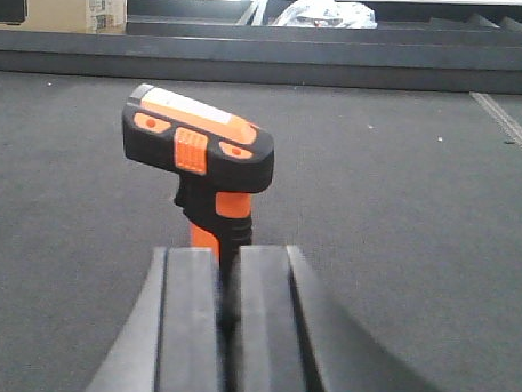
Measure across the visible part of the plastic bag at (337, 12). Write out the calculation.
Real size ≈ 26.6 cm
Edge pixels: (285, 11), (374, 13)
Apparent size = sqrt((374 - 285)^2 + (13 - 11)^2) = 89 px
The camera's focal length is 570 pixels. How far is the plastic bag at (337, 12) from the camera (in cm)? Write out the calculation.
Depth = focal length * real size / apparent size = 570 * 26.6 / 89 = 170.4 cm
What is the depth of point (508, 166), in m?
0.698
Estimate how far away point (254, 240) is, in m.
0.553
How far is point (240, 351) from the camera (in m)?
0.087
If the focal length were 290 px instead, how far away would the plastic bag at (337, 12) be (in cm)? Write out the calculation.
Depth = focal length * real size / apparent size = 290 * 26.6 / 89 = 86.7 cm
